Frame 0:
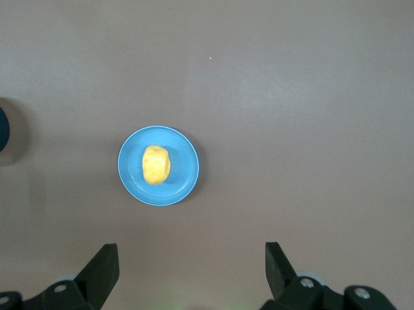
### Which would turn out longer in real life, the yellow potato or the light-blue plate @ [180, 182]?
the light-blue plate

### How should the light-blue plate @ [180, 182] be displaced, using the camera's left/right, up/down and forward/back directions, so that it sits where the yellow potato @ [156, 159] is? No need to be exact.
5 cm to the left, 6 cm up, 6 cm back

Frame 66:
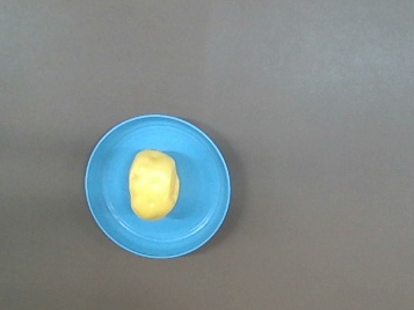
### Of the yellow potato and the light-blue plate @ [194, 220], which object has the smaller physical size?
the yellow potato

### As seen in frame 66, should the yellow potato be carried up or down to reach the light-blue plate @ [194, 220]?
down

